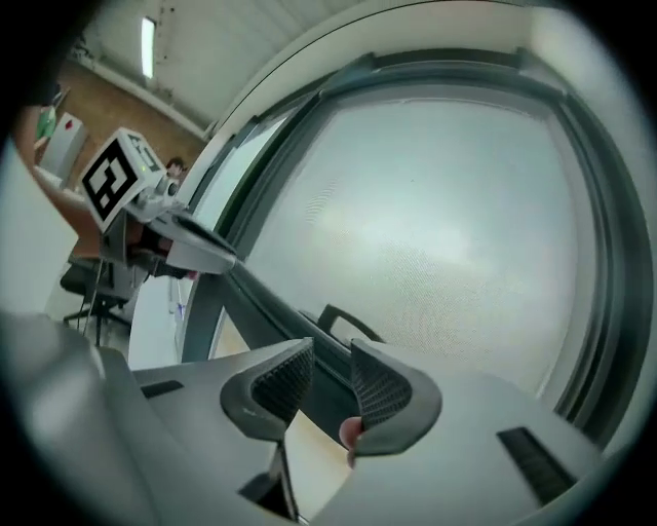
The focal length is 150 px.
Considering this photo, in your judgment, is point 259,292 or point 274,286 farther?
point 274,286

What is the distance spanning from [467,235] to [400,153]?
24.6cm

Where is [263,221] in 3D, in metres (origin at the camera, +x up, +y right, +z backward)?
(0.140, -0.228, -0.486)

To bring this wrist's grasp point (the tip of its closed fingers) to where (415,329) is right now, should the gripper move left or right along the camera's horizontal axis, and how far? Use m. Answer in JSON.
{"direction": "right", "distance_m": 0.136}

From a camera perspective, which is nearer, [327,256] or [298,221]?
[327,256]

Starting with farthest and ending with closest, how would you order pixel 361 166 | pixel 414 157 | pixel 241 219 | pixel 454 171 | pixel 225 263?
pixel 241 219 > pixel 361 166 > pixel 414 157 > pixel 454 171 > pixel 225 263

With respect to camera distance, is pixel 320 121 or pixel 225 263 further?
pixel 320 121

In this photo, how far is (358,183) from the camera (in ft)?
1.124

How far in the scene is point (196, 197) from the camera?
1.494m

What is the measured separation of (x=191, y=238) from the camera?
0.117 metres

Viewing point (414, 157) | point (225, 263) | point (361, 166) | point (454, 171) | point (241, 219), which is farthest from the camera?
point (241, 219)

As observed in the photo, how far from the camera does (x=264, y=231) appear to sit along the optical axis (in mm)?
481

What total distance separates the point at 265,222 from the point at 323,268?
30.4 centimetres

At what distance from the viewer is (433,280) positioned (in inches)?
8.52

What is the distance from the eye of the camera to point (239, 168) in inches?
37.93

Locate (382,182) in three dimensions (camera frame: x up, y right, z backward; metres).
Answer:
(0.179, 0.113, -0.311)

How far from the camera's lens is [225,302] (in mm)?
375

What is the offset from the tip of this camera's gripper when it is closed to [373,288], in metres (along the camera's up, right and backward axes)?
(0.010, 0.080, -0.156)

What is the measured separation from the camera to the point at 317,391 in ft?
0.613

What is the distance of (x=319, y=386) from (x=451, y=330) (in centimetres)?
20.8

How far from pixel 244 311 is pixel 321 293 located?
0.584 ft

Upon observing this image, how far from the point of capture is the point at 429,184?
0.256 m

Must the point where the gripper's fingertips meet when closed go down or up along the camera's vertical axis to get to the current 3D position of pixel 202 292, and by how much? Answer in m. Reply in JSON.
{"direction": "down", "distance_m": 0.047}

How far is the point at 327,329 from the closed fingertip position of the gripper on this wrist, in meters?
0.150

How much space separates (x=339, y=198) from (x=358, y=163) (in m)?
0.116

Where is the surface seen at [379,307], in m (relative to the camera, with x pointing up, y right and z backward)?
(-0.074, 0.080, -0.247)

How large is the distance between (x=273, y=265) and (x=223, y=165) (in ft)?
6.340
